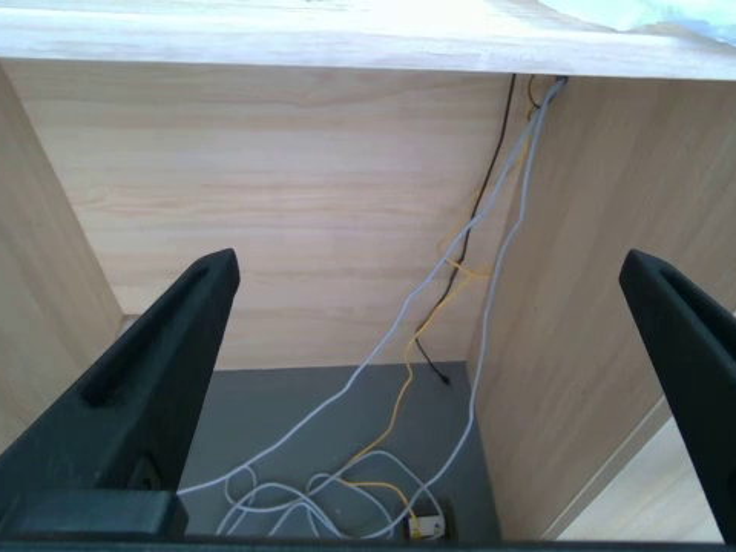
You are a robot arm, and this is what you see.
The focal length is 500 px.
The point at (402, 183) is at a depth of 32 inches.
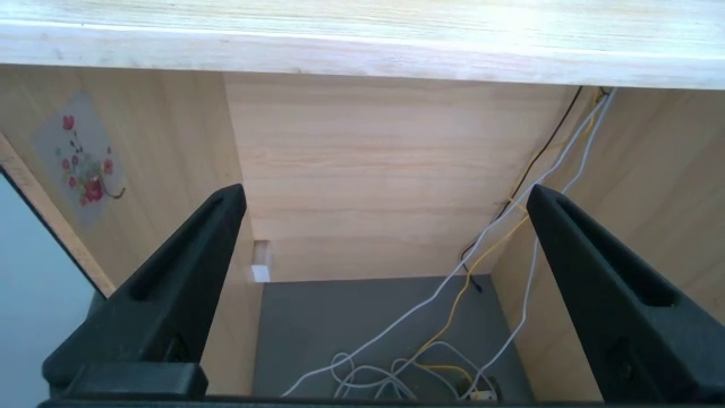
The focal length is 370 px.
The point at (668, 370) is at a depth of 3 inches.
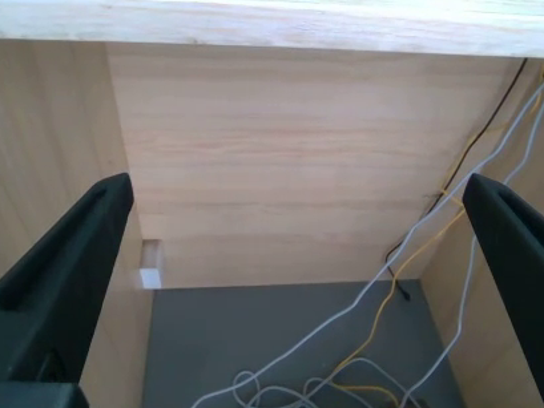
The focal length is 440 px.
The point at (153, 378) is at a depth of 38 inches.
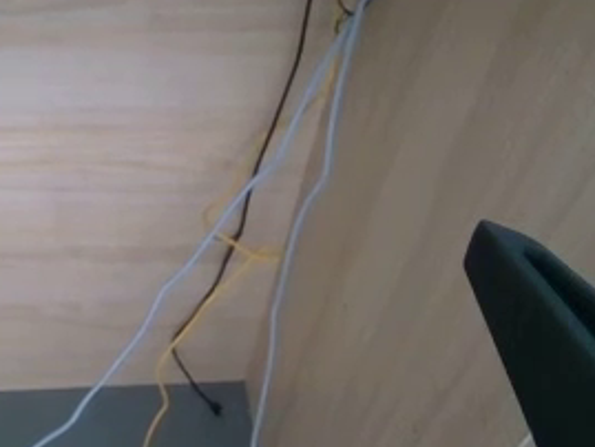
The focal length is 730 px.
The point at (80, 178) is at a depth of 33 inches.
